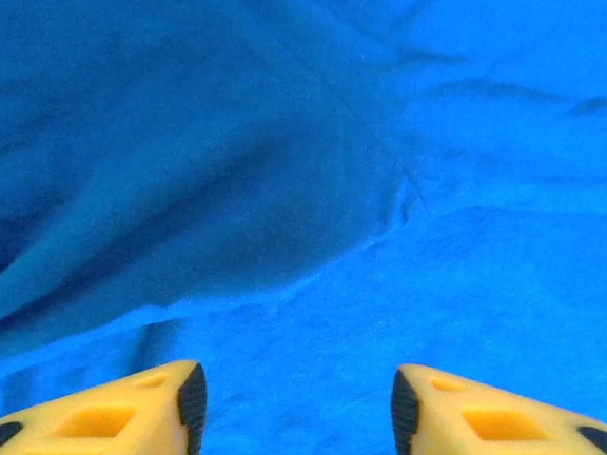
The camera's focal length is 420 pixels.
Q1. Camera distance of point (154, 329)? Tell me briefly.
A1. Approximately 133 mm.

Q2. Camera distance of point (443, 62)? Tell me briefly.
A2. Approximately 123 mm.

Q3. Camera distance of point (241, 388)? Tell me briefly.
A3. Approximately 135 mm.

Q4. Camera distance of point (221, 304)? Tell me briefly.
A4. Approximately 128 mm.

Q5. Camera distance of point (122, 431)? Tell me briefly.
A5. Approximately 62 mm.

